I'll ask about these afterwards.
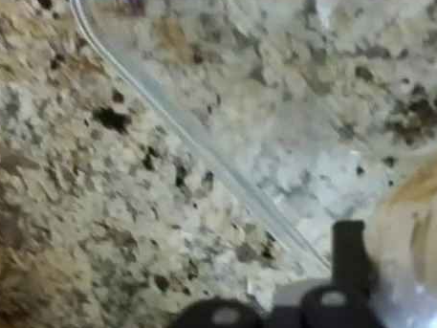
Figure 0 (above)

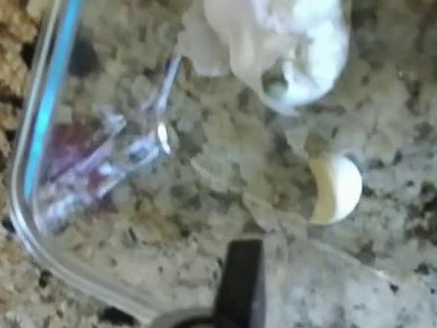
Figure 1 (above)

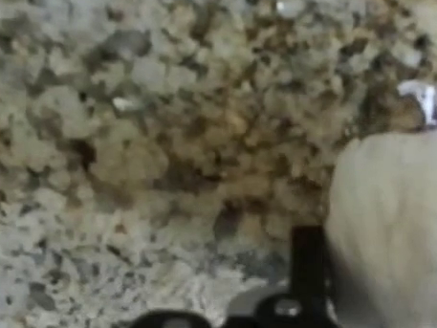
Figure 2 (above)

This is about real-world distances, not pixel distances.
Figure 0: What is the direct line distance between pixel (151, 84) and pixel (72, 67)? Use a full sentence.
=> The real-world distance between pixel (151, 84) and pixel (72, 67) is approximately 0.093 meters.
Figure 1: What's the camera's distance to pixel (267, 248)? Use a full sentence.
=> From the lens, pixel (267, 248) is about 0.269 meters away.
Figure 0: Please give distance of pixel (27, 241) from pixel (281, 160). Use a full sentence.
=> The segment joining pixel (27, 241) and pixel (281, 160) has a length of 0.165 meters.
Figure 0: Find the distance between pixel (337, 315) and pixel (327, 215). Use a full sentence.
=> The direct distance between pixel (337, 315) and pixel (327, 215) works out to 0.195 meters.
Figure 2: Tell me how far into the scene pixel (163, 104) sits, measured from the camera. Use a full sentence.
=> Looking through the camera, pixel (163, 104) is about 0.173 meters away.
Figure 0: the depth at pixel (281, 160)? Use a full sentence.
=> Along the camera's viewing axis, pixel (281, 160) is 0.311 meters out.
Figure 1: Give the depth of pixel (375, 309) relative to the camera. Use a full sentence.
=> The z-distance from the camera to pixel (375, 309) is 0.264 meters.
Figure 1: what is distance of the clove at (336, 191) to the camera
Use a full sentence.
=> The range from the camera to the clove at (336, 191) is 0.233 meters.
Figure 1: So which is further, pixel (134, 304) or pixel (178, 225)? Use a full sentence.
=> Ranking pixel (134, 304) and pixel (178, 225) by depth, the farther comes out as pixel (178, 225).
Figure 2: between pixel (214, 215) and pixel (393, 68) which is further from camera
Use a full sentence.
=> Out of pixel (214, 215) and pixel (393, 68), the one further from the camera is pixel (214, 215).
